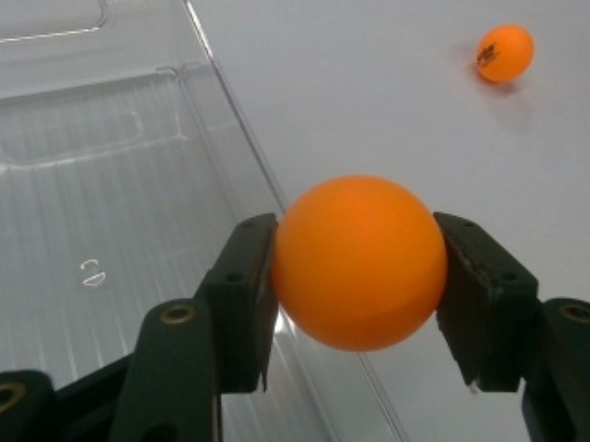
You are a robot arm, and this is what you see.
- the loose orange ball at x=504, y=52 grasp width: 4 centimeters
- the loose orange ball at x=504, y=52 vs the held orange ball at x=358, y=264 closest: the held orange ball
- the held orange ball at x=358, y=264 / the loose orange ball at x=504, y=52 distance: 28 centimeters
